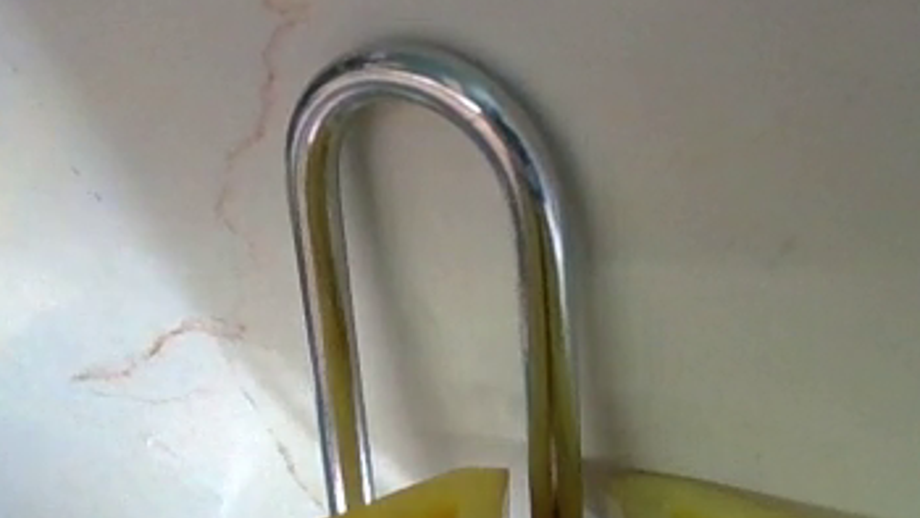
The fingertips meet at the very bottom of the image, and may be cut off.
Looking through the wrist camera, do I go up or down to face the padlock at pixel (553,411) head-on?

up

